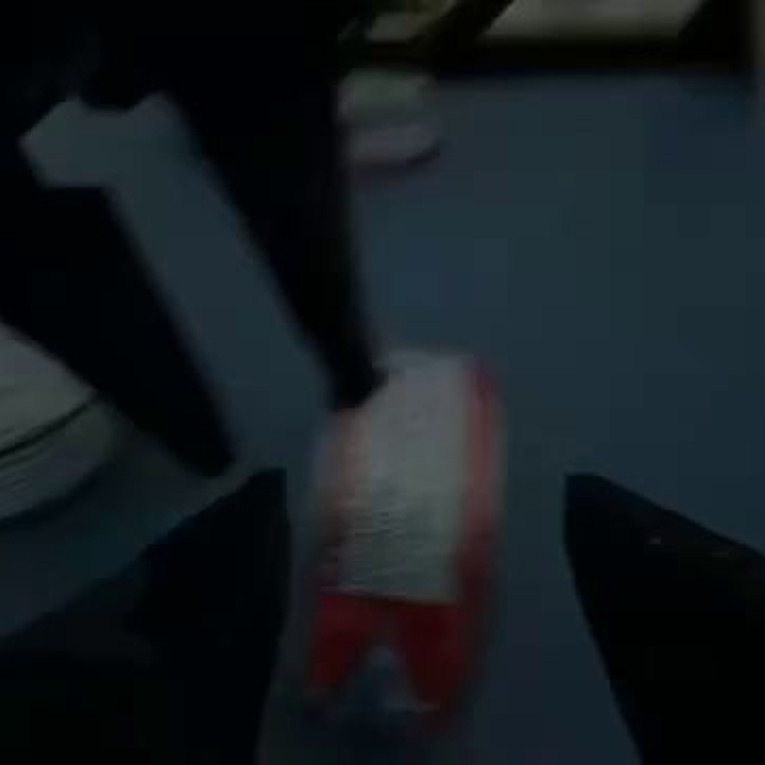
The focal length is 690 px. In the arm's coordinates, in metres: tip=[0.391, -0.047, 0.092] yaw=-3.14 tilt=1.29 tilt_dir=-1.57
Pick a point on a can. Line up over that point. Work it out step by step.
Can: at (404, 521)
Going straight down, the gripper lands at: (433, 583)
Error right in the picture ~ -0.005 m
Error up in the picture ~ 0.009 m
Picture right, in the arm's axes = (cos(yaw), sin(yaw)) = (cos(-3.14), sin(-3.14)) = (-1.000, -0.002)
Picture up, in the arm's axes = (-sin(yaw), cos(yaw)) = (0.002, -1.000)
Move = error right * picture right + error up * picture up = -0.005 * (-1.000, -0.002) + 0.009 * (0.002, -1.000) = (0.005, -0.009) m
Target = tip + move = (0.391, -0.047) + (0.005, -0.009) = (0.396, -0.056) m
Distance to move = sqrt(0.005**2 + (-0.009)**2) = 0.010 m
Lined up before moving (within 0.02 m)? 0.010 < 0.02, so yes
